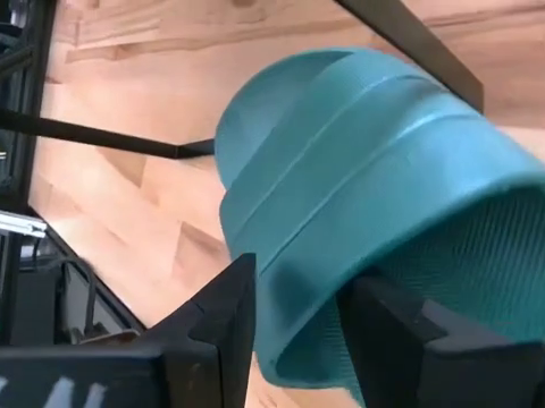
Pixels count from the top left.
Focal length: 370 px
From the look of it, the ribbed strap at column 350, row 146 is 4.0 inches from the camera.
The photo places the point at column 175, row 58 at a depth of 11.4 inches.
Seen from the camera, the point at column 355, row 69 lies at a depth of 4.3 inches.
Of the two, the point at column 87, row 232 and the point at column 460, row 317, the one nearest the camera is the point at column 460, row 317.
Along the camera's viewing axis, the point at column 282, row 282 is 4.1 inches out.
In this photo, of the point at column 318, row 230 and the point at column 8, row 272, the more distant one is the point at column 8, row 272.
